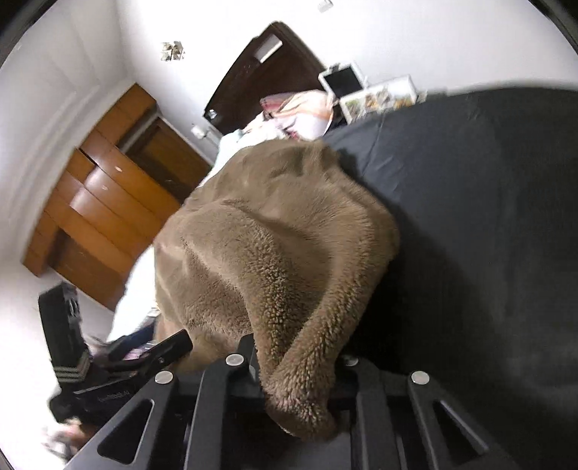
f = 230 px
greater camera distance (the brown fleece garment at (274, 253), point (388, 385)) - the brown fleece garment at (274, 253)
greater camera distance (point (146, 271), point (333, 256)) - point (146, 271)
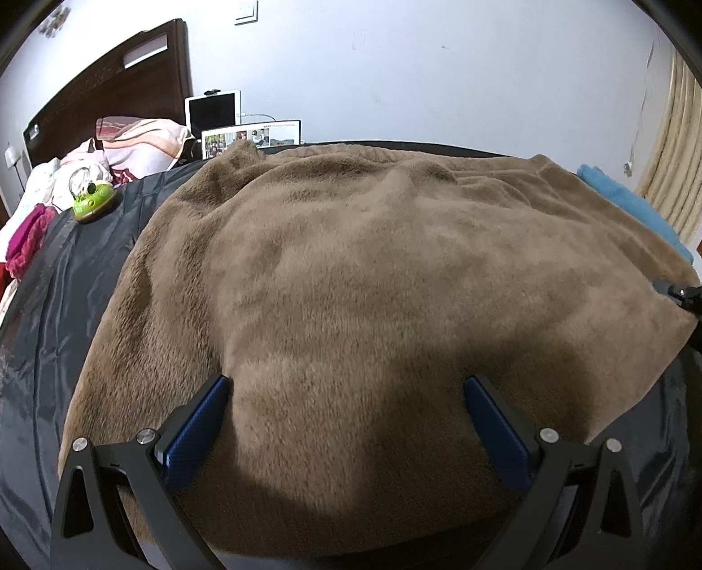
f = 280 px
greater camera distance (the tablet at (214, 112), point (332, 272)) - the tablet at (214, 112)
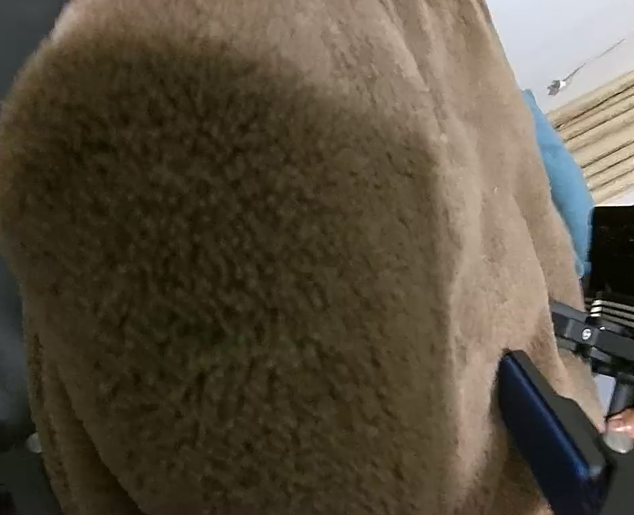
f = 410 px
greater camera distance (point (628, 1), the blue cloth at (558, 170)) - point (628, 1)
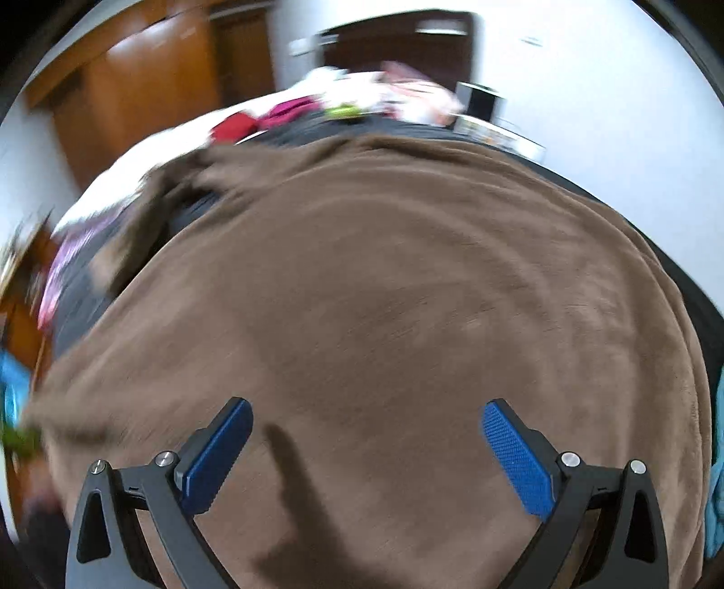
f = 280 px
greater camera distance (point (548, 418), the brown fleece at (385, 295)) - the brown fleece at (385, 295)
